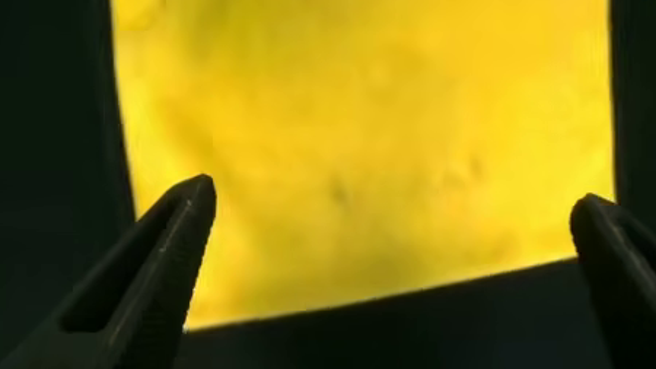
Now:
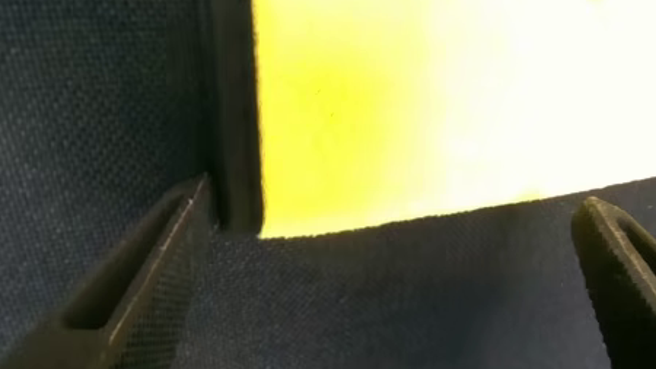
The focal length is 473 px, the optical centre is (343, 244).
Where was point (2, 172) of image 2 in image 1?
[10, 305]
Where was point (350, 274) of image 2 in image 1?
[204, 358]
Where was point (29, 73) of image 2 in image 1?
[26, 261]
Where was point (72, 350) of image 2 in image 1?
on the gripper
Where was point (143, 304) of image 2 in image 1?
on the gripper
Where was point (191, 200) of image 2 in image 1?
on the gripper
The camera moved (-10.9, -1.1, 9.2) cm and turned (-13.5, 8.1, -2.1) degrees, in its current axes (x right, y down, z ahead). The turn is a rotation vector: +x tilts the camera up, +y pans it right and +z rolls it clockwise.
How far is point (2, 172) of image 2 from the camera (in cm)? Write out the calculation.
Same point in image 1: (10, 305)
Lens distortion: small
Without the rotation = (10, 305) rotated by (13.5, -8.1, 2.1) degrees = (-102, 178)
Disparity in x = -102 − 2 = -104 px
Pixels from centre = -102 − 343 = -445 px
Depth = (focal length × move right − pixels from centre × move ahead) ÷ disparity = (473 × (-10.9) − (-445) × 9.2) ÷ (-104) = (-5155.7 − (-4094)) ÷ (-104) = -1061.7 ÷ (-104) = 10.2 cm
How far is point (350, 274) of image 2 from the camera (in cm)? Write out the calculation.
Same point in image 1: (204, 358)
Lens distortion: small
Without the rotation = (204, 358) rotated by (13.5, -8.1, 2.1) degrees = (130, 241)
Disparity in x = 130 − 350 = -220 px
Pixels from centre = 130 − 343 = -213 px
Depth = (focal length × move right − pixels from centre × move ahead) ÷ disparity = (473 × (-10.9) − (-213) × 9.2) ÷ (-220) = (-5155.7 − (-1959.6)) ÷ (-220) = -3196.1 ÷ (-220) = 14.5 cm
